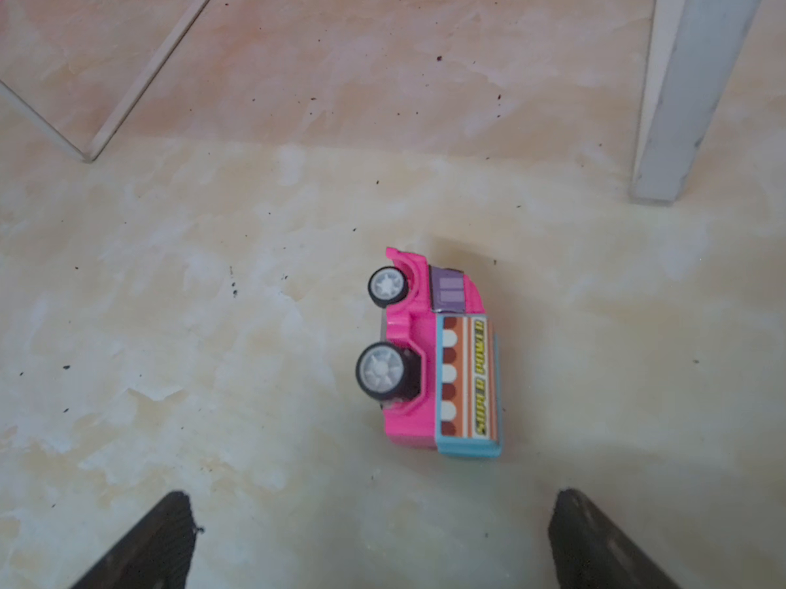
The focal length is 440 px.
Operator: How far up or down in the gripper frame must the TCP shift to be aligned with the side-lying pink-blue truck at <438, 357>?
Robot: Up 0.8 in.
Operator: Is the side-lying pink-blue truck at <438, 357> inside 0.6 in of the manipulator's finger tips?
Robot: No.
